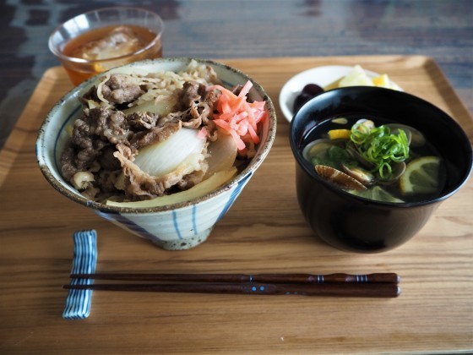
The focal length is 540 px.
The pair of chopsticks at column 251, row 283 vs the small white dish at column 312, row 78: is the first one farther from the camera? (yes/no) No
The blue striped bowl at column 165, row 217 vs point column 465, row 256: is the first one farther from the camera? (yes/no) No
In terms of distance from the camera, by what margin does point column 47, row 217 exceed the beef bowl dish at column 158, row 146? 7.2 cm
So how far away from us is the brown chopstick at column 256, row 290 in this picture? 34.8 cm
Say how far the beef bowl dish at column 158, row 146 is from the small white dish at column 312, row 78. 24.1 cm
